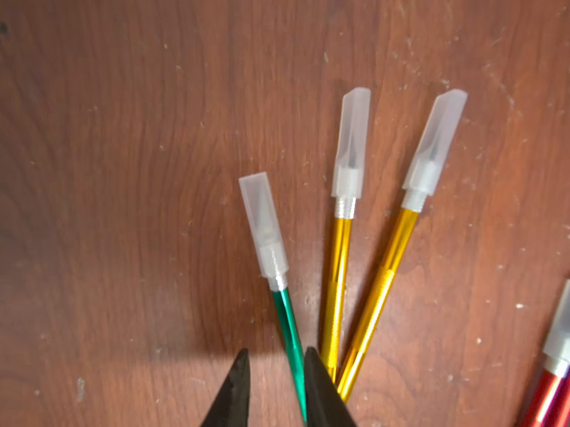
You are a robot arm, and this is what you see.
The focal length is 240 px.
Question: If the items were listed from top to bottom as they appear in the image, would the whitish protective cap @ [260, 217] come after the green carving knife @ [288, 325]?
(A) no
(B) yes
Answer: (A)

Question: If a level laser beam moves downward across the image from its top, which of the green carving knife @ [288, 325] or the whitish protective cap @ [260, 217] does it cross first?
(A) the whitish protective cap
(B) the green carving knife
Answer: (A)

